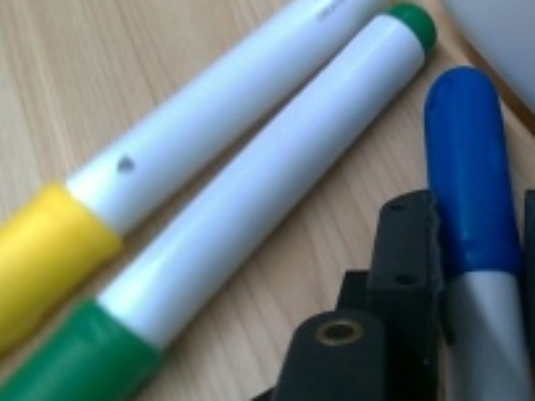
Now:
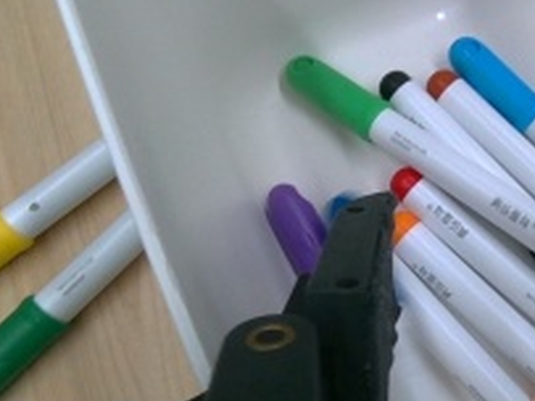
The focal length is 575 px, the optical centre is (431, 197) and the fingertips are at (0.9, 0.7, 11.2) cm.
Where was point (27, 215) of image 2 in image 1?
[114, 181]
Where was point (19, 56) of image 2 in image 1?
out of view
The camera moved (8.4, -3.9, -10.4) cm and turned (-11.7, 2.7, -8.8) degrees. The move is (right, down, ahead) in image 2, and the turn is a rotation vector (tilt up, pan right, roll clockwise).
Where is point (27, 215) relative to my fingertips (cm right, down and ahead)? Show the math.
Same point in image 1: (114, 181)
Lens distortion: small
Without the rotation = (114, 181) rotated by (11.7, -2.7, 8.8) degrees = (81, 5)
Disparity in y = 5 - 215 = -210 px
Pixels from centre = 5 - 197 = -192 px
Depth = (focal length * move down - pixels from centre * move ahead) / disparity = (575 * (-3.9) - (-192) * (-10.4)) / (-210) = (-2242.5 - 1996.8) / (-210) = -4239.3 / (-210) = 20.2 cm
Right of the camera = (x - centre x) * depth / focal length = (27 - 431) * 20.2 / 575 = -14.2 cm
Down from the camera = (y - centre y) * depth / focal length = (215 - 197) * 20.2 / 575 = 0.6 cm
From the fingertips = (right, down, depth) - fingertips = (-14.2, 0.6, 20.2) - (0.9, 0.7, 11.2) = (-15.1, -0.1, 9.0) cm
Is that point where the fingertips would close? no
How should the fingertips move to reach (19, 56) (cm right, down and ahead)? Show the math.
Same point in image 1: out of view, so can't triangulate
Depth by eye: about 23.4 cm
Right of the camera = (x - centre x) * depth / focal length = (19 - 431) * 23.4 / 575 = -16.8 cm
Down from the camera = (y - centre y) * depth / focal length = (56 - 197) * 23.4 / 575 = -5.7 cm
From the fingertips = (right, down, depth) - fingertips = (-16.8, -5.7, 23.4) - (0.9, 0.7, 11.2) = (-17.7, -6.4, 12.2) cm
Is that point where the fingertips would close? no
